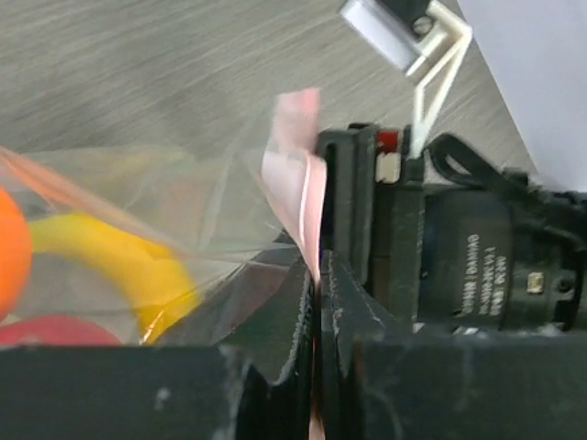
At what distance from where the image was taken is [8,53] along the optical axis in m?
0.334

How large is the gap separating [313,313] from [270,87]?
0.339 meters

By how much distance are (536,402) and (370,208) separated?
0.138 m

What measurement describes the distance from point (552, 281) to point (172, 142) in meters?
0.281

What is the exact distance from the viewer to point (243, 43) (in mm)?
424

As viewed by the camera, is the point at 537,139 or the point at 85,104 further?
the point at 537,139

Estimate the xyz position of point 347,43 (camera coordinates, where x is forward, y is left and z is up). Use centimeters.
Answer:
(48.5, -5.0, 16.4)

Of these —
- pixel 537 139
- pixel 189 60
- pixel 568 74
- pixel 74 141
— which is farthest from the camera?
pixel 537 139

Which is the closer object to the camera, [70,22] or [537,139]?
[70,22]

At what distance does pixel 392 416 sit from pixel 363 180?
0.440 feet

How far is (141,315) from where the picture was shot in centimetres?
31.0

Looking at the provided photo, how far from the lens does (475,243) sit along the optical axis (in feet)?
0.592

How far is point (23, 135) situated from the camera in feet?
1.093

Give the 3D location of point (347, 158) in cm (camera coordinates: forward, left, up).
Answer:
(16.4, -1.7, 1.9)

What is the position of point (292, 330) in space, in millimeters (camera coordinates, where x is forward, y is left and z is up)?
(92, 0, -19)

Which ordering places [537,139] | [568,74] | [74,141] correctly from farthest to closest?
[537,139], [568,74], [74,141]

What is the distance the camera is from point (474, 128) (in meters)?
0.570

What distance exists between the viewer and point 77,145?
0.349 metres

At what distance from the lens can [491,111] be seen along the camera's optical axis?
591 millimetres

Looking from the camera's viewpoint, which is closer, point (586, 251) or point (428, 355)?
point (428, 355)

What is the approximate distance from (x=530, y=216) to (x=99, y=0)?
12.75 inches

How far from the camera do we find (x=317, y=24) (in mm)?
468

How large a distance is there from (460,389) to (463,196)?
0.539ft
